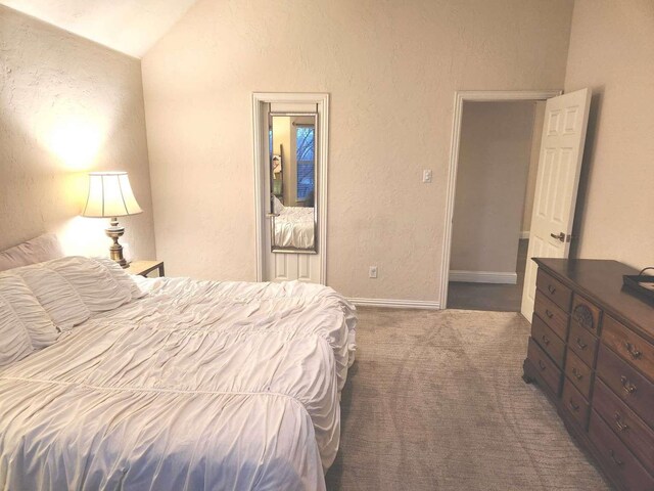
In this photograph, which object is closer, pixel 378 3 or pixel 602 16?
pixel 602 16

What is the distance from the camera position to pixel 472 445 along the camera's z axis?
7.14 feet

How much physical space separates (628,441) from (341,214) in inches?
110

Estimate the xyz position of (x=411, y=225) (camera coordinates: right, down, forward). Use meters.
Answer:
(0.83, -0.20, 3.94)

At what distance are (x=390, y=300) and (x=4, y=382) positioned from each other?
316cm

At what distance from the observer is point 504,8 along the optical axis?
11.4 feet

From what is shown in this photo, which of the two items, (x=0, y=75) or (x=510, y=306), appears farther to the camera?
(x=510, y=306)

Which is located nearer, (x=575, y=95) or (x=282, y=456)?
(x=282, y=456)

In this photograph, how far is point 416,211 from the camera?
3.90m

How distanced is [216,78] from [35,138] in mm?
1737

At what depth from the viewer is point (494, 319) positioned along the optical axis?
151 inches

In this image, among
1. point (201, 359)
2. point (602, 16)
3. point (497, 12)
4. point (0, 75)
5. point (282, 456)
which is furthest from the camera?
point (497, 12)

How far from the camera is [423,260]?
3992 millimetres

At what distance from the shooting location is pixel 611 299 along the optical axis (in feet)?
6.29

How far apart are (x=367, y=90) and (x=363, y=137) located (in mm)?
421

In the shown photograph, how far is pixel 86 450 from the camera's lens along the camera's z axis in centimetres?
133

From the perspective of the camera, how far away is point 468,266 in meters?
5.02

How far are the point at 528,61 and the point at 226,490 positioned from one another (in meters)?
3.90

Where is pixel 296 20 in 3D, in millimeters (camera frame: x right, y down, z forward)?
(-274, -2039, 3654)

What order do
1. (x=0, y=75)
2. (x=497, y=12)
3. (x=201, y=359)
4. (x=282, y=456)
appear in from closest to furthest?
(x=282, y=456)
(x=201, y=359)
(x=0, y=75)
(x=497, y=12)

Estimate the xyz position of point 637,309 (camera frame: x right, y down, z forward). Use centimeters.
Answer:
(138, 29, 179)

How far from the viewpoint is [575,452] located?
84.2 inches

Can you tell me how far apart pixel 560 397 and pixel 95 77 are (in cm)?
399
